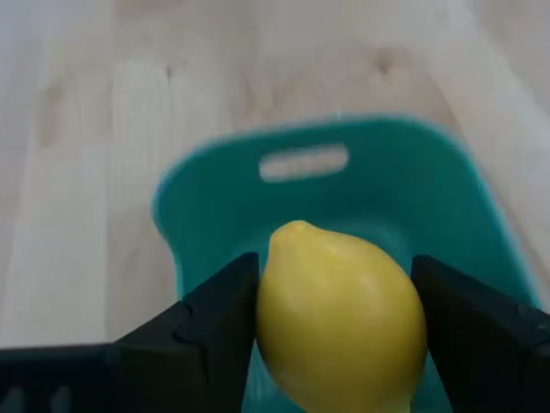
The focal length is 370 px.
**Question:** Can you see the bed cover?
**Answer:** No.

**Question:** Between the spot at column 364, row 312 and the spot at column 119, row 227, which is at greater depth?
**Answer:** The spot at column 119, row 227.

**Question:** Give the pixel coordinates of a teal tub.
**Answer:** column 466, row 207

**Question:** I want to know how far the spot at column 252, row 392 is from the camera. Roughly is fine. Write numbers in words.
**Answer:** Fourteen centimetres.

